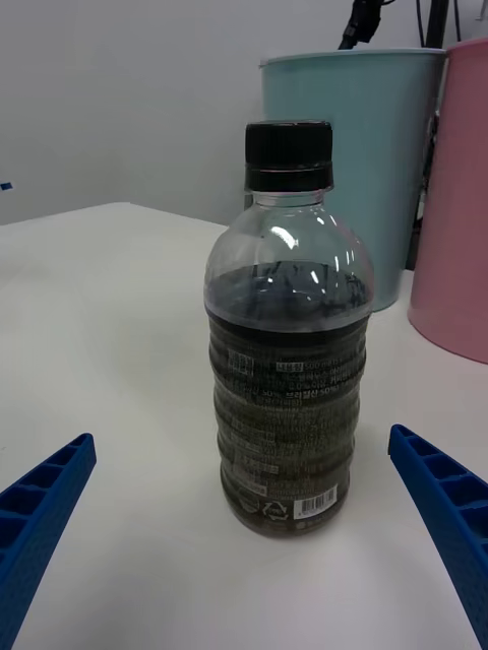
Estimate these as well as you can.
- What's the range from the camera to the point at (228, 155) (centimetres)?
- around 173.5 centimetres
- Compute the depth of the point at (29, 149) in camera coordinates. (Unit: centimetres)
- around 119.2 centimetres
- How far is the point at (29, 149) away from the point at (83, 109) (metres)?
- around 0.220 metres
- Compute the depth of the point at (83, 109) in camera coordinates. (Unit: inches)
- around 49.5 inches
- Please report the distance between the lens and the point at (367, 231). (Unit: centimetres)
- around 35.4 centimetres
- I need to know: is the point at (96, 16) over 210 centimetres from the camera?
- no
